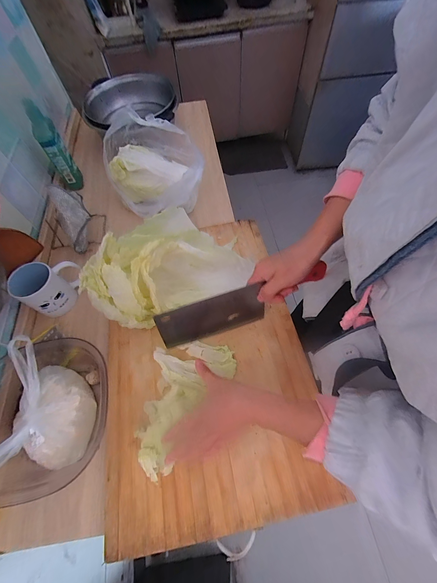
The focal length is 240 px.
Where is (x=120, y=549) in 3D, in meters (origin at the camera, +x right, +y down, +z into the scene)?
(-0.135, 0.353, 0.328)

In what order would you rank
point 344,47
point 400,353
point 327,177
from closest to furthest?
1. point 400,353
2. point 344,47
3. point 327,177

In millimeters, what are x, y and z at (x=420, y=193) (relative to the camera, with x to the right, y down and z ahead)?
(127, -62, 151)

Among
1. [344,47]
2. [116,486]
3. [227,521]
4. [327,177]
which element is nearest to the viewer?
[227,521]

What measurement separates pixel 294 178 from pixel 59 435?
190.6 cm

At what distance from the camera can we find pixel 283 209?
1.83 m

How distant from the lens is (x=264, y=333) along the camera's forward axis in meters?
0.47

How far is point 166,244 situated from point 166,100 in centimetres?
72.7

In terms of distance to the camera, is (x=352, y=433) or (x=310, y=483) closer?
(x=352, y=433)

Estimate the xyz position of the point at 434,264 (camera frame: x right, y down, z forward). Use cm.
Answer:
(14.0, -1.8, 15.5)

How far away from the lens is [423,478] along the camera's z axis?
0.581 feet

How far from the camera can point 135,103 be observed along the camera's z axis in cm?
78.7

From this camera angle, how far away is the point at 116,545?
1.091 ft

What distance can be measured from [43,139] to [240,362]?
2.289 ft

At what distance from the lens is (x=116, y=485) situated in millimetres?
365

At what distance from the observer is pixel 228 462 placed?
1.200ft

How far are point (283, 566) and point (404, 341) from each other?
1284 millimetres

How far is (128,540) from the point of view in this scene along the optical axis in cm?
33.1

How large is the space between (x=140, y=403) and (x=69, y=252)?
0.43 m

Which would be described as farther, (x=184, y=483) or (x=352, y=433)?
(x=184, y=483)

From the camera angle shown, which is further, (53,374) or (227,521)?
(53,374)

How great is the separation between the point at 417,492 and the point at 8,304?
652 millimetres

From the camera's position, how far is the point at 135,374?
0.44m
